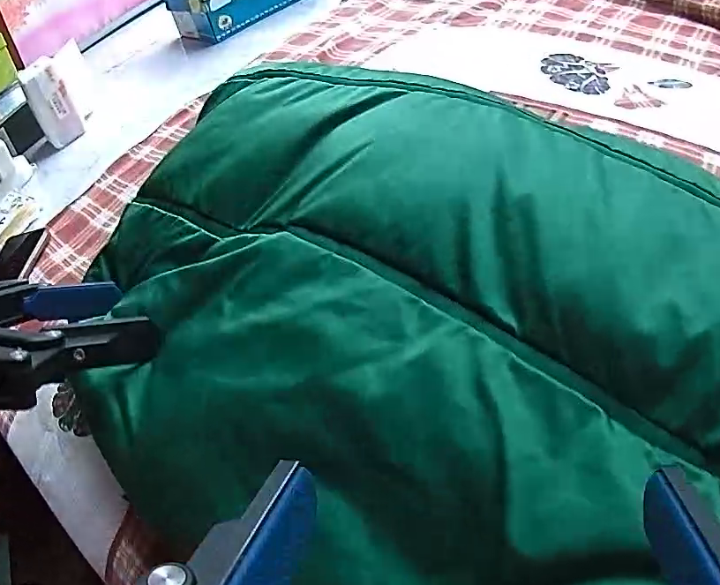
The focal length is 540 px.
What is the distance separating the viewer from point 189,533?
7.45 inches

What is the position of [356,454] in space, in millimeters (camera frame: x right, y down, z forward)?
(-2, 51, 166)

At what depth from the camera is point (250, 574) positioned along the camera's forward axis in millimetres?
80

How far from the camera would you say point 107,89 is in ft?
2.513

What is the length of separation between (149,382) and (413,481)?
124 mm

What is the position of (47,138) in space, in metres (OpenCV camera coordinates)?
(-0.492, -0.235, 0.710)

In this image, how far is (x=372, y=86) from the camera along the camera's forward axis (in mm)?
268

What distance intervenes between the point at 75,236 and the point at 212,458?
15.25 inches

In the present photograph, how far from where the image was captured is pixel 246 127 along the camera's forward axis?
0.277 metres

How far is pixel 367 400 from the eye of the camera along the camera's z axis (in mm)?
169

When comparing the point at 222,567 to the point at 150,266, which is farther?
the point at 150,266

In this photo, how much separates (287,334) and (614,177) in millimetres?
136

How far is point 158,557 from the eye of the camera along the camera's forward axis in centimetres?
24.2

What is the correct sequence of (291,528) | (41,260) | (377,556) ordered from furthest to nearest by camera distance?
(41,260) > (377,556) > (291,528)

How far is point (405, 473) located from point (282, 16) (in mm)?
792

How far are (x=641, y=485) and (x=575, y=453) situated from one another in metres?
0.022

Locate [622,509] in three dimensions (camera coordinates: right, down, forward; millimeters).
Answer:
(72, 62, 131)

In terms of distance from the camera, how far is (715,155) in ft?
1.131

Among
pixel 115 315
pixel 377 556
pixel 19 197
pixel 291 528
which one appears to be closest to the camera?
pixel 291 528

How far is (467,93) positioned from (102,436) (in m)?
0.233

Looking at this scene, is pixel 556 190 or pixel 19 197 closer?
pixel 556 190

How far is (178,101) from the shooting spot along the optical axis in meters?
0.640

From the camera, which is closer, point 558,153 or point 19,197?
point 558,153
